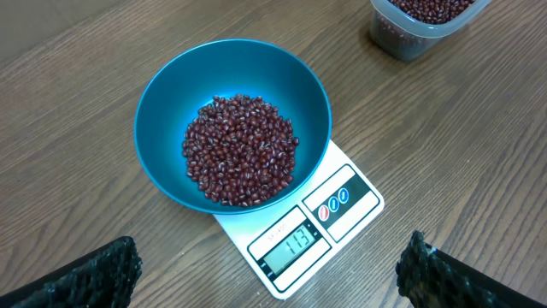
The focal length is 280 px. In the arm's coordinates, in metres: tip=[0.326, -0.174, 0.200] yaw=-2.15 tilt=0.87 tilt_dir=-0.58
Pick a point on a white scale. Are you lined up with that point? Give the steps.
White scale: pixel (287, 236)
Spot straight below the gripper: (272, 268)
Error right in the image: about 0.014 m
Error up in the image: about 0.030 m
Image right, in the arm's axes = (cos(yaw), sin(yaw)) = (cos(-2.15), sin(-2.15)) = (-0.547, -0.837)
Image up, in the arm's axes = (-sin(yaw), cos(yaw)) = (0.837, -0.547)
Move = error right * image right + error up * image up = 0.014 * (-0.547, -0.837) + 0.030 * (0.837, -0.547) = (0.017, -0.028) m
New position = tip + move = (0.326, -0.174) + (0.017, -0.028) = (0.343, -0.202) m
Distance to move = sqrt(0.017^2 + (-0.028)^2) = 0.033 m
Lined up (within 0.02 m)? 0.033 >= 0.02, so no
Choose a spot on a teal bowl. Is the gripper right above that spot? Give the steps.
Teal bowl: pixel (226, 68)
Spot straight below the gripper: (272, 268)
Error right in the image: about -0.050 m
Error up in the image: about 0.191 m
Image right, in the arm's axes = (cos(yaw), sin(yaw)) = (cos(-2.15), sin(-2.15)) = (-0.547, -0.837)
Image up, in the arm's axes = (-sin(yaw), cos(yaw)) = (0.837, -0.547)
Move = error right * image right + error up * image up = -0.050 * (-0.547, -0.837) + 0.191 * (0.837, -0.547) = (0.187, -0.063) m
New position = tip + move = (0.326, -0.174) + (0.187, -0.063) = (0.513, -0.237) m
Distance to move = sqrt(0.187^2 + (-0.063)^2) = 0.197 m
Lined up (within 0.02 m)? 0.197 >= 0.02, so no
